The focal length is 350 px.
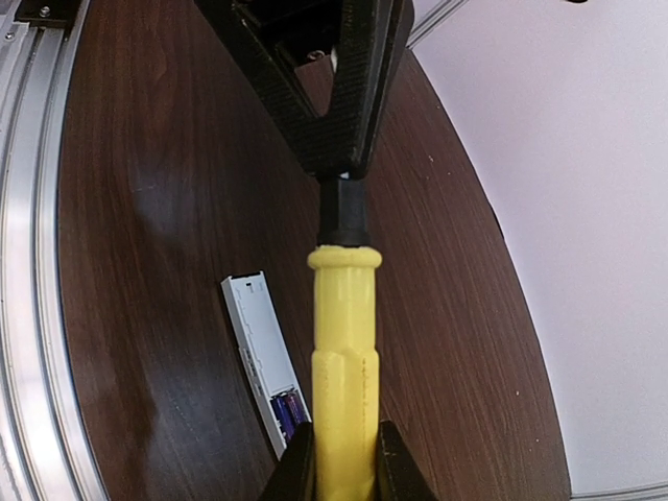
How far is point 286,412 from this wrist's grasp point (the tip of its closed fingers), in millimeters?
158

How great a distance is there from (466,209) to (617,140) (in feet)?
1.126

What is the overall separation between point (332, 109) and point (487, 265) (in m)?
0.542

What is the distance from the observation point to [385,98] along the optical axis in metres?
0.100

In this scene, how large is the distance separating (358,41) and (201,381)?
0.229m

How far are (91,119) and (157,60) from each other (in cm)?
10.9

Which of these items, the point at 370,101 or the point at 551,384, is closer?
the point at 370,101

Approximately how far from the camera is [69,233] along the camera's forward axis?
198 millimetres

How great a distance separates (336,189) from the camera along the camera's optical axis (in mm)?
90

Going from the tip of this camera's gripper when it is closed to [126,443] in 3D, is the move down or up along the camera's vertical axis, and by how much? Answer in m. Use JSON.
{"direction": "down", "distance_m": 0.070}

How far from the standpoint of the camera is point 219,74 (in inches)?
13.59

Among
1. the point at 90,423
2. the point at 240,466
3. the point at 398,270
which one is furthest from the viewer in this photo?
the point at 398,270

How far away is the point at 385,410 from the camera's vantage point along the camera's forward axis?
1.032 ft

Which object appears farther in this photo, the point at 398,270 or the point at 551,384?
the point at 551,384

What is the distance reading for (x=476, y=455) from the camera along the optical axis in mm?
371

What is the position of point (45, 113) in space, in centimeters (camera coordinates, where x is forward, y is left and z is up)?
(20.5, 24.0, 11.0)

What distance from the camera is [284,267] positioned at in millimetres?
307

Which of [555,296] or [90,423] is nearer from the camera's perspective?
[90,423]

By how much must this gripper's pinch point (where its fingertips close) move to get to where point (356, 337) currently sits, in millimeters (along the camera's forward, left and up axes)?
(-9, -3, 33)

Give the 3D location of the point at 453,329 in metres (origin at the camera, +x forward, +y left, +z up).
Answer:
(0.433, -0.147, -0.105)

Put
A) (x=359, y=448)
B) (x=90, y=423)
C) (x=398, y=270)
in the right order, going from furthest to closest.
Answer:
1. (x=398, y=270)
2. (x=90, y=423)
3. (x=359, y=448)

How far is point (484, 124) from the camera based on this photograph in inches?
27.75

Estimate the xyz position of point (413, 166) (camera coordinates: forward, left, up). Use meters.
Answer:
(0.526, -0.115, 0.125)

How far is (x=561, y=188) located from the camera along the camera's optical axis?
0.597 meters

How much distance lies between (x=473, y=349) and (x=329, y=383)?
1.385 feet

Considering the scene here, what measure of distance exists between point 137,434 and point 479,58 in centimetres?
88.4

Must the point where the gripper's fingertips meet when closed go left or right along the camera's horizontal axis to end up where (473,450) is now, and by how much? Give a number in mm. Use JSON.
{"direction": "right", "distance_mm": 166}
